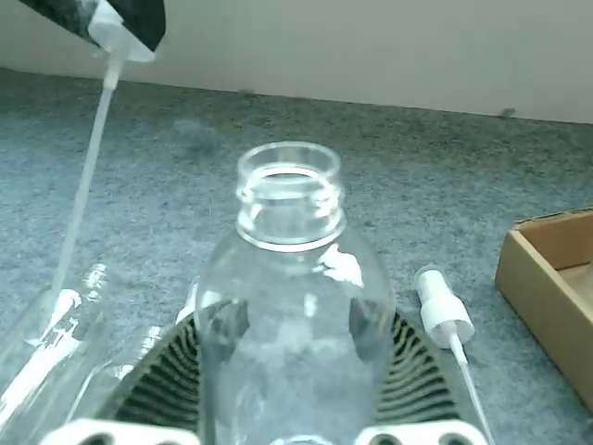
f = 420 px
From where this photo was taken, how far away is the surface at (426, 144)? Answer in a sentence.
The depth is 367 millimeters.
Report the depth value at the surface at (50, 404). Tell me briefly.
200 millimeters or so.
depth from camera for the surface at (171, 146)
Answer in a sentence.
The camera is 392 millimeters from the surface at (171, 146).
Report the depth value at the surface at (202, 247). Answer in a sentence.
Its depth is about 282 millimeters.
